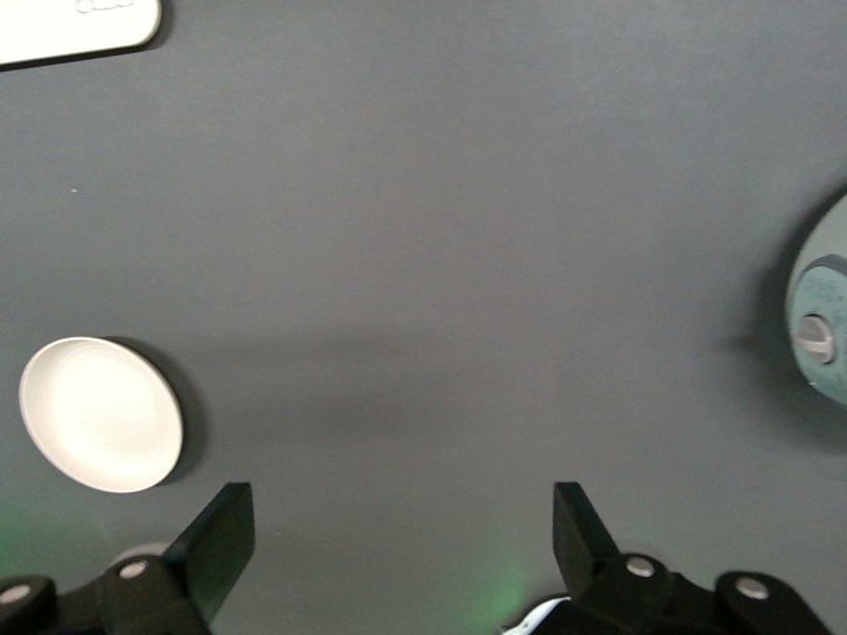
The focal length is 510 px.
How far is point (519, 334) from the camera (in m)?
0.528
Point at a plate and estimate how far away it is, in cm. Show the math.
Location: (98, 409)
Endpoints: (28, 365), (174, 462)
Apparent size = √((174 - 28)² + (462 - 365)²) = 175 px
Physical size ≈ 19.7 cm
Depth = focal length · physical size / apparent size = 510 · 19.7 / 175 = 57.4 cm
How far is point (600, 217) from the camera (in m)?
0.484
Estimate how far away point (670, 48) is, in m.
0.436
